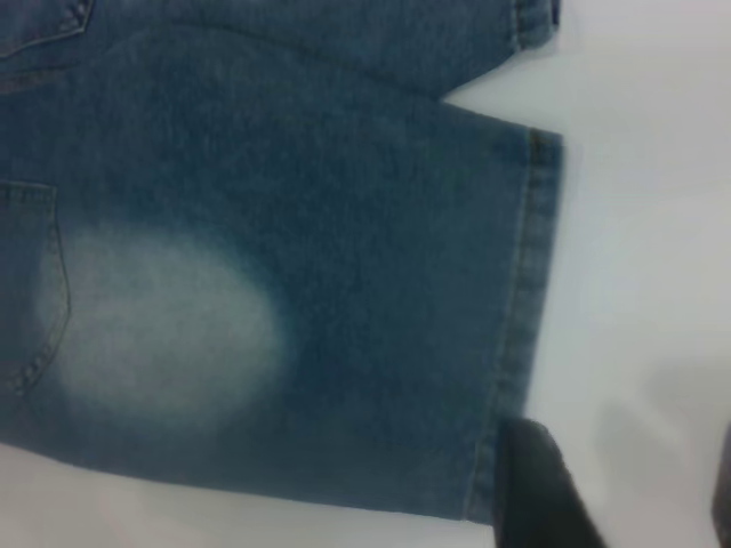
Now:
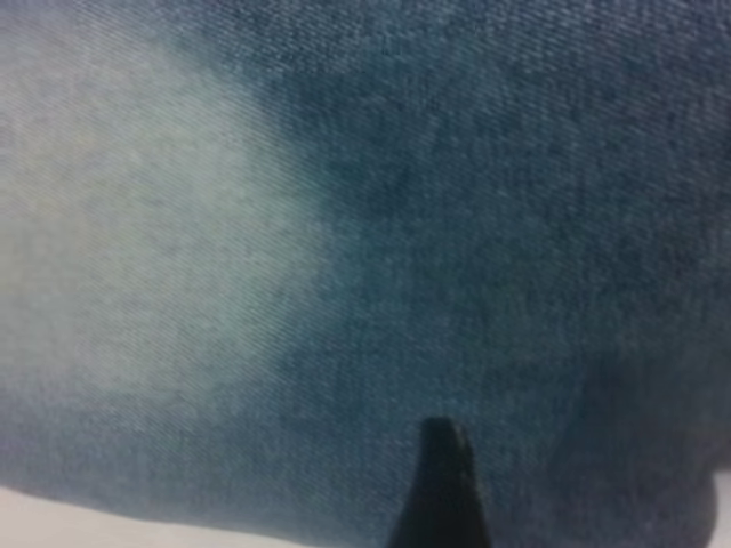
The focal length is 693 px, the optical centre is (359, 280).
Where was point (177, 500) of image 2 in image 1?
[302, 485]
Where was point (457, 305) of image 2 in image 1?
[451, 382]
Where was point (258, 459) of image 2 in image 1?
[350, 459]
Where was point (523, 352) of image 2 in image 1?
[478, 403]
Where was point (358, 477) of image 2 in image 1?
[400, 466]
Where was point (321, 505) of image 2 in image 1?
[380, 482]
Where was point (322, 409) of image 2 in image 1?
[386, 431]
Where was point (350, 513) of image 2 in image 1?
[395, 485]
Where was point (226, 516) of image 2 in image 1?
[327, 493]
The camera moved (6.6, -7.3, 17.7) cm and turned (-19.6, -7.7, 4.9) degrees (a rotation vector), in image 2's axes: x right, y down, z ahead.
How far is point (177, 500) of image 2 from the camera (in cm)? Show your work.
Match in image 1: (302, 485)
Lens distortion: small
Without the rotation = (302, 485) rotated by (19.6, 7.7, -4.9) degrees = (404, 242)
Shift in y = 242 - 500 = -258 px
Pixels from centre = 242 - 280 = -38 px
Depth = (focal length * move down - pixels from centre * move ahead) / shift = (693 * (-7.3) - (-38) * 17.7) / (-258) = (-5058.9 - (-672.6)) / (-258) = -4386.3 / (-258) = 17.0 cm
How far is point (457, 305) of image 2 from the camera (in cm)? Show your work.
Match in image 1: (451, 382)
Lens distortion: small
Without the rotation = (451, 382) rotated by (19.6, 7.7, -4.9) degrees = (549, 129)
Shift in y = 129 - 305 = -176 px
Pixels from centre = 129 - 280 = -151 px
Depth = (focal length * move down - pixels from centre * move ahead) / shift = (693 * (-7.3) - (-151) * 17.7) / (-176) = (-5058.9 - (-2672.7)) / (-176) = -2386.2 / (-176) = 13.6 cm
